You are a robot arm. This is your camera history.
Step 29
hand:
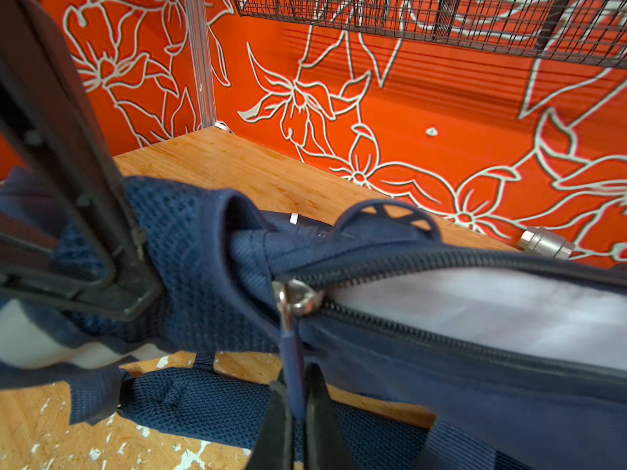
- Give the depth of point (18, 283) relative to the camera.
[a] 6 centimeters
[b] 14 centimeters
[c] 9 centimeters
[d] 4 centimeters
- [a] 6 centimeters
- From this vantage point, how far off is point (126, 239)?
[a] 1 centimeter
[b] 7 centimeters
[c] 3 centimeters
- [b] 7 centimeters
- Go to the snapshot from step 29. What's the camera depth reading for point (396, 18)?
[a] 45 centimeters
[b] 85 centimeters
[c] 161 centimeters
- [a] 45 centimeters
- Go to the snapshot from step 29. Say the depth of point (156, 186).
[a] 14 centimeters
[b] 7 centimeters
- [b] 7 centimeters
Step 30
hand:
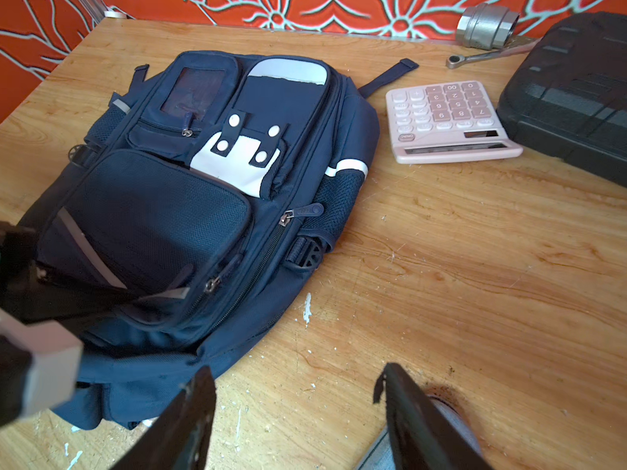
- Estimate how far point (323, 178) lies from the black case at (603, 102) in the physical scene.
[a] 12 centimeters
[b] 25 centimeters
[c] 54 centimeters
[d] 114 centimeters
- [b] 25 centimeters
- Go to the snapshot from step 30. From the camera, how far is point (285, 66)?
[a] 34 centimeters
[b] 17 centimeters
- [a] 34 centimeters
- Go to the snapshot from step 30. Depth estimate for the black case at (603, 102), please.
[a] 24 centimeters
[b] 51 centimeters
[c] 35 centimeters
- [a] 24 centimeters
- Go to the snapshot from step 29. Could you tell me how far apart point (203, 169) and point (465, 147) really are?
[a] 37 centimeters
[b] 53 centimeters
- [b] 53 centimeters
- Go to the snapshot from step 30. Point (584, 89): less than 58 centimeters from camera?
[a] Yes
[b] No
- [a] Yes
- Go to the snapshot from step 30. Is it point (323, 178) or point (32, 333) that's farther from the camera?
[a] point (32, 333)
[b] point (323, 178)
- [b] point (323, 178)
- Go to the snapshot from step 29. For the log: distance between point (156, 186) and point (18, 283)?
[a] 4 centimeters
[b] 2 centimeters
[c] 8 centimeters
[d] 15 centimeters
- [a] 4 centimeters
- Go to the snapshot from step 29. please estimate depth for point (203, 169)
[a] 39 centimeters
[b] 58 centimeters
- [b] 58 centimeters
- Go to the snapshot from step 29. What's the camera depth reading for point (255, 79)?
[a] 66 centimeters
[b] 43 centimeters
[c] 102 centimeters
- [a] 66 centimeters
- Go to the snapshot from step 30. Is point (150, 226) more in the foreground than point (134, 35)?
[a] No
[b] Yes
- [b] Yes
